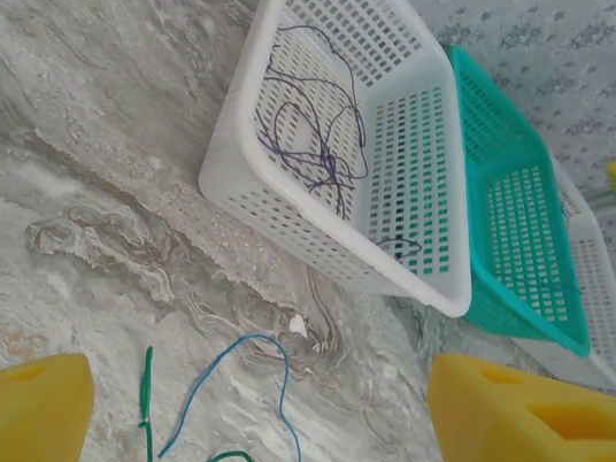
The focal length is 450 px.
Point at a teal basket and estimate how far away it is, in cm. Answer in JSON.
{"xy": [525, 278], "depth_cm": 60.3}
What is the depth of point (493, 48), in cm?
61.8
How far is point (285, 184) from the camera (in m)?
0.262
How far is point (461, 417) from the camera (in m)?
0.081
